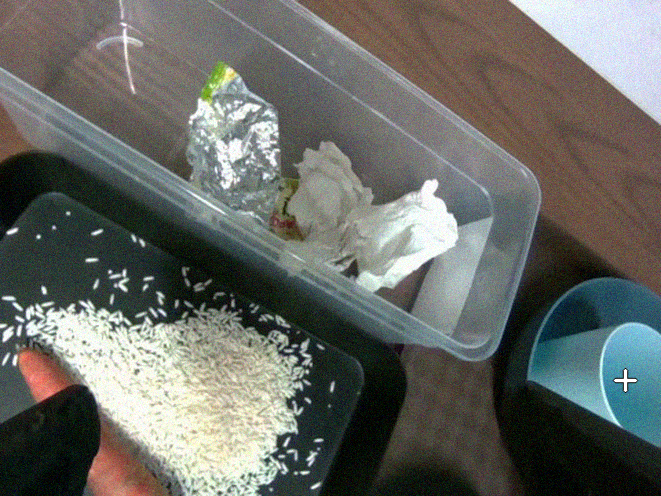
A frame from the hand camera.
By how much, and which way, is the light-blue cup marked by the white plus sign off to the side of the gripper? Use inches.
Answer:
9.2 inches right.
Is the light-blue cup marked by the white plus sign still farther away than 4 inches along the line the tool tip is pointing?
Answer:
Yes.
